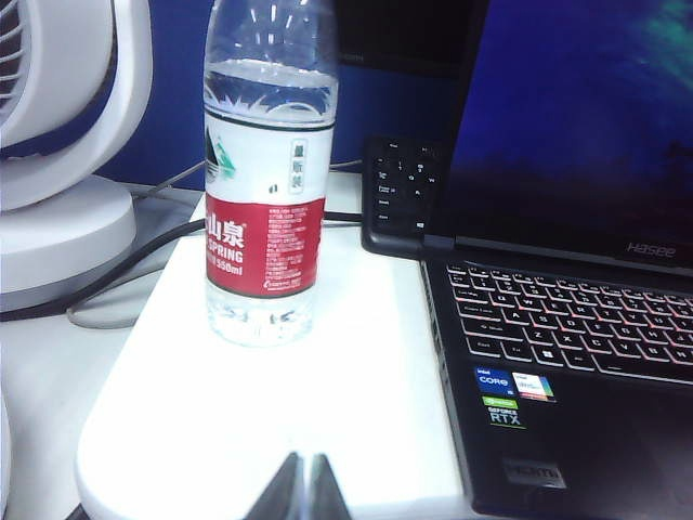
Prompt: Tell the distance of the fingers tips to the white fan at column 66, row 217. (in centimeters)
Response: 37.2 cm.

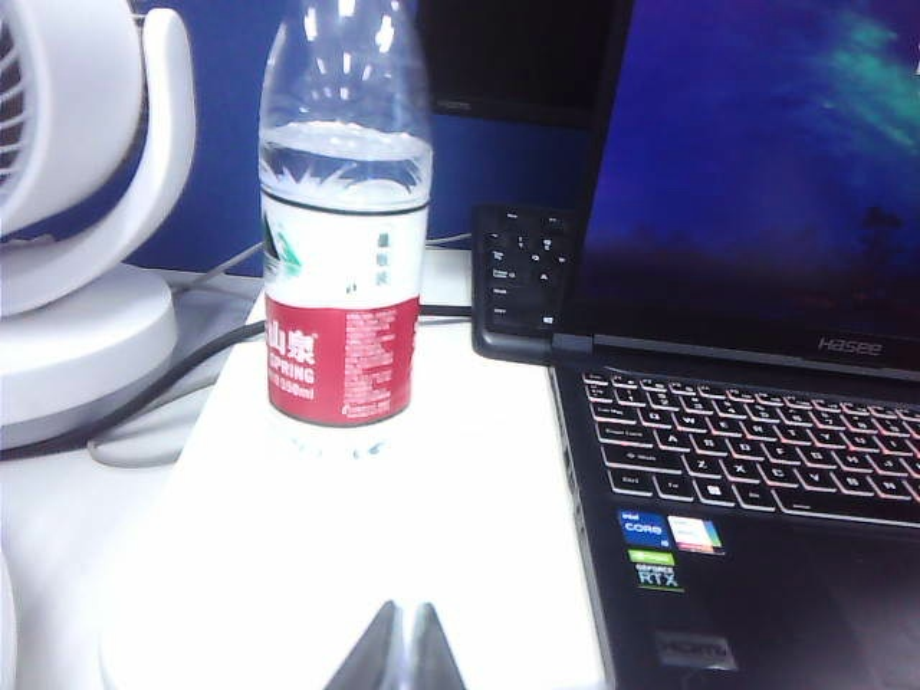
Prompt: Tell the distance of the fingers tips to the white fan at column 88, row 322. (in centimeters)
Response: 37.6 cm.

